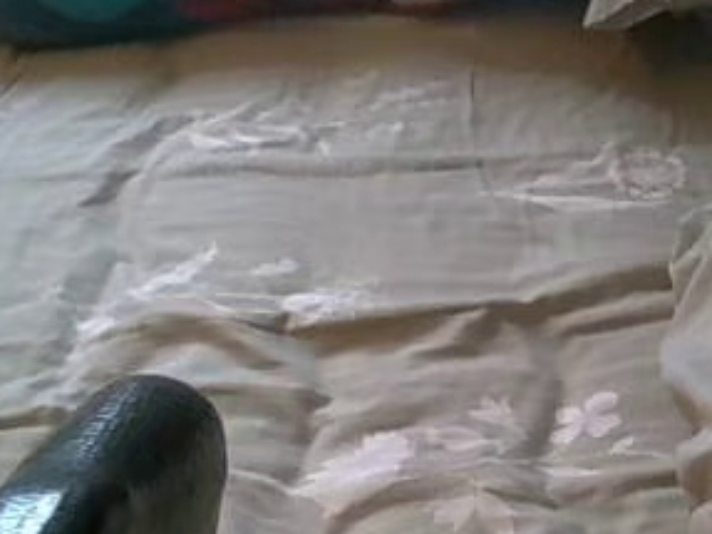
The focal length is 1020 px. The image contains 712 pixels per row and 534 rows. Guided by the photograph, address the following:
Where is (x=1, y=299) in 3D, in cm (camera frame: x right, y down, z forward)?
(-24.0, 2.4, 71.5)

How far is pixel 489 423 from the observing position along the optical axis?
0.575 meters

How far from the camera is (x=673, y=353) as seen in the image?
1.779 ft

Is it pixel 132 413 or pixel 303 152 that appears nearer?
pixel 132 413

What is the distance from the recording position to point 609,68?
0.897 meters

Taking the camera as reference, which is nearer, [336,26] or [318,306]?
[318,306]

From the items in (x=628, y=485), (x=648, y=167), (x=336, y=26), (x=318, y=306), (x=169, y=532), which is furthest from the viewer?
(x=336, y=26)

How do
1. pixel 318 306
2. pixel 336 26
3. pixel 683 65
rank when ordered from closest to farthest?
1. pixel 318 306
2. pixel 683 65
3. pixel 336 26

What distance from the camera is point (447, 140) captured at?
0.830m

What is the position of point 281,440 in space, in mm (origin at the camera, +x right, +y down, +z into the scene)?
(-43, 101, 578)

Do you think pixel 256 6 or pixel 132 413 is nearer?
pixel 132 413

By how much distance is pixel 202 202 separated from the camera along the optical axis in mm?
792

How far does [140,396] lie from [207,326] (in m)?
0.577

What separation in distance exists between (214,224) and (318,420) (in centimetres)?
23.0

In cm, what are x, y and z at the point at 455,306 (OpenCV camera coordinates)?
(6.6, 2.7, 66.2)

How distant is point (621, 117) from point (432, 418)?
1.217 feet

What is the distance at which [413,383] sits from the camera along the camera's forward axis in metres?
0.609

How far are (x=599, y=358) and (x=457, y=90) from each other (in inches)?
14.07

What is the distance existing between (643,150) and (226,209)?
1.082 feet

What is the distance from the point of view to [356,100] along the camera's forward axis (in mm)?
896

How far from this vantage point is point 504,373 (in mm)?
608

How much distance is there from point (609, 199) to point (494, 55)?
0.805 feet

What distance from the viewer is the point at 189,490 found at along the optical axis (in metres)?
0.095
